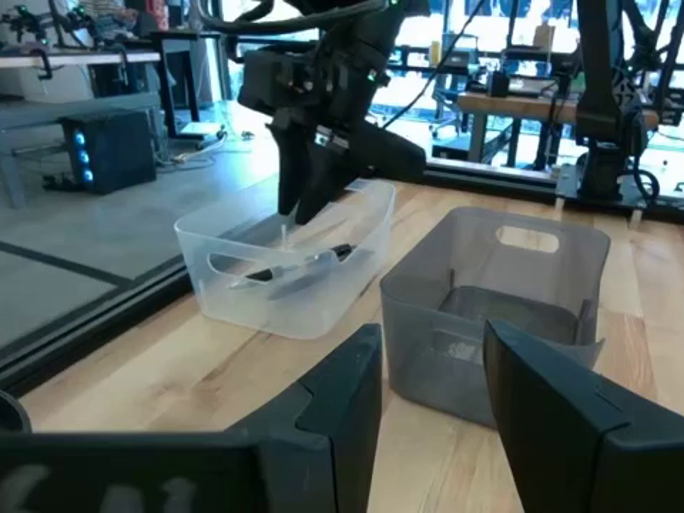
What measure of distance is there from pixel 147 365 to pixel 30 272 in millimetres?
2202

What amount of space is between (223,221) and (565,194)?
0.490m

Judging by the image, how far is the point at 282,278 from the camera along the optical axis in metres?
0.355

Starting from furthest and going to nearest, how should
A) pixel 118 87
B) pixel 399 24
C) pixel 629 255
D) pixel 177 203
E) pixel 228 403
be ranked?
pixel 118 87, pixel 177 203, pixel 629 255, pixel 399 24, pixel 228 403

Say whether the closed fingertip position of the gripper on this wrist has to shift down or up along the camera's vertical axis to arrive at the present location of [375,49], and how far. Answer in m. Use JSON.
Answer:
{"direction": "up", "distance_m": 0.182}

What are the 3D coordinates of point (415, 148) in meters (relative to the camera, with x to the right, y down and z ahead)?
(0.057, -0.082, 0.350)

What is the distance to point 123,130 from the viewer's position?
3.150 m

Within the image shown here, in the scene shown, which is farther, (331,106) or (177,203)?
(177,203)

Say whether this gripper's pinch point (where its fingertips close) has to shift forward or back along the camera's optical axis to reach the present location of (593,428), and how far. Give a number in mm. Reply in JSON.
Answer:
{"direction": "back", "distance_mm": 51}

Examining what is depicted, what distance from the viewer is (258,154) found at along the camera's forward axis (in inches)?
156.21

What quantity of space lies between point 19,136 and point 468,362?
3.979m

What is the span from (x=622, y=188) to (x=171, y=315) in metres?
0.626

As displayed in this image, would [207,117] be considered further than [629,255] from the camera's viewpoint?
Yes

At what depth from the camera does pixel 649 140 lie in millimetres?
600

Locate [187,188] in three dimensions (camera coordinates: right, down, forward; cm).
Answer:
(-104.6, -46.2, 327.4)

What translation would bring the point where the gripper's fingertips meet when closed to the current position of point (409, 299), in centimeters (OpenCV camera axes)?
(3.2, 1.3, 24.6)

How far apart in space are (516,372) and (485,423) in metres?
0.231

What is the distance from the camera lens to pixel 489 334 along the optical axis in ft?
0.325

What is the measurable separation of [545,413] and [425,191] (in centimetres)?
68.1

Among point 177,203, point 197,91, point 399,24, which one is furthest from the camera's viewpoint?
point 197,91

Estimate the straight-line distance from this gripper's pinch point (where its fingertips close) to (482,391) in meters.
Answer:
0.196

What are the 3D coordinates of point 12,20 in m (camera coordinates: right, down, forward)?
(-2.130, -1.533, 3.221)

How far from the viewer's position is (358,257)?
410 millimetres

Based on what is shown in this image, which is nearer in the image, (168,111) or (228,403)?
(228,403)

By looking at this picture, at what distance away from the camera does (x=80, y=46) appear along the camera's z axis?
3.405 meters

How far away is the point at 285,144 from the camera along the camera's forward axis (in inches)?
15.09

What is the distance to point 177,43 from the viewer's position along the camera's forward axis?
3.719 metres
